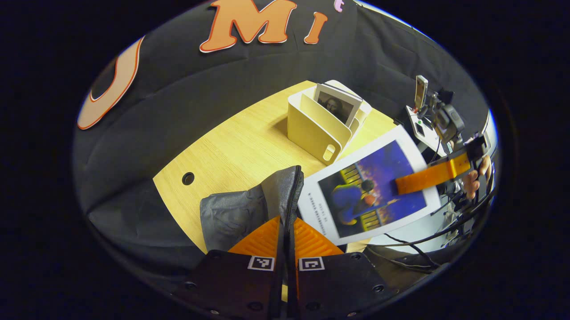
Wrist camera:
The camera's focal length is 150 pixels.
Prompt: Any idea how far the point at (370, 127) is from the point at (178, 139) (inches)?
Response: 35.2 inches or so.

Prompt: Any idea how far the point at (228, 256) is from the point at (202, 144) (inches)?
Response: 23.0 inches or so.

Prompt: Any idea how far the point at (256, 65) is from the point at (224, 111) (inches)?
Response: 10.5 inches or so.

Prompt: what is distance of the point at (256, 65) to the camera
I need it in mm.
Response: It's 441 millimeters away.

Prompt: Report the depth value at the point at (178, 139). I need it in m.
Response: The depth is 0.443 meters.

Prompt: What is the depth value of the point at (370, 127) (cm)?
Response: Roughly 62.6 centimeters from the viewpoint.

